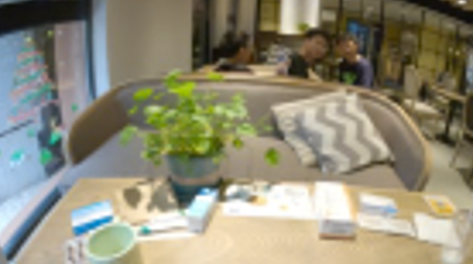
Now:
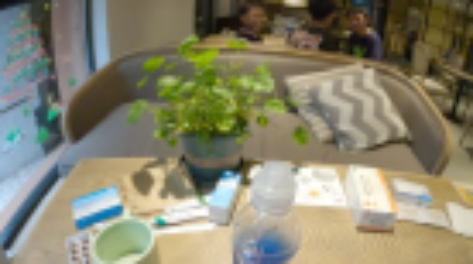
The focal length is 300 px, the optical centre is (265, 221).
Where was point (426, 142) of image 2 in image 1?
[407, 162]
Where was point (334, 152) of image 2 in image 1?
[316, 175]
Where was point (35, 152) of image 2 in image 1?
[38, 174]
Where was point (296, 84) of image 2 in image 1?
[282, 111]
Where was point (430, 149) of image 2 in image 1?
[410, 168]
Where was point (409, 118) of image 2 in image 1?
[392, 140]
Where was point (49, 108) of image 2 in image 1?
[52, 131]
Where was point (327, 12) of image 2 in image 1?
[318, 40]
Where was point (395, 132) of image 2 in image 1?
[378, 153]
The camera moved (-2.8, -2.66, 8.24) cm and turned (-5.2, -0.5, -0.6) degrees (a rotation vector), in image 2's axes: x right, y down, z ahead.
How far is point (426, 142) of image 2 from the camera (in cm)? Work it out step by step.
Match in image 1: (407, 162)
Lens distortion: too large to triangulate
Estimated depth ≈ 118.7 cm
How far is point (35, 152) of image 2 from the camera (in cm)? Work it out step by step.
Match in image 1: (38, 174)
Lens distortion: too large to triangulate
Estimated depth ≈ 117.6 cm
